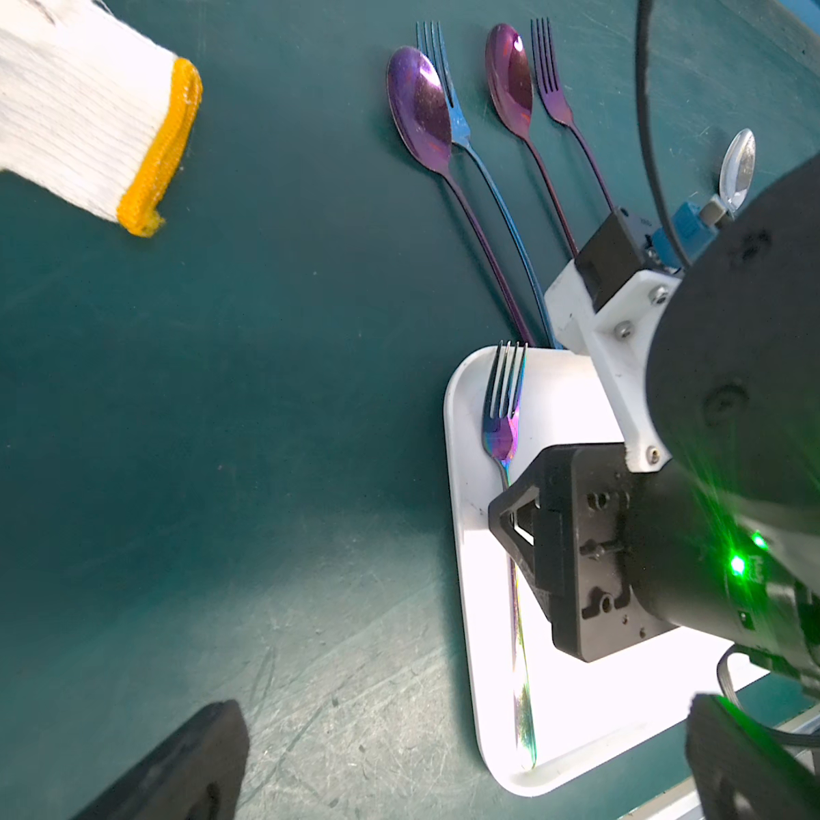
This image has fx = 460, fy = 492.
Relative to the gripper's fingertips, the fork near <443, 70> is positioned two centimetres left, fourteen centimetres up and twenty-seven centimetres forward.
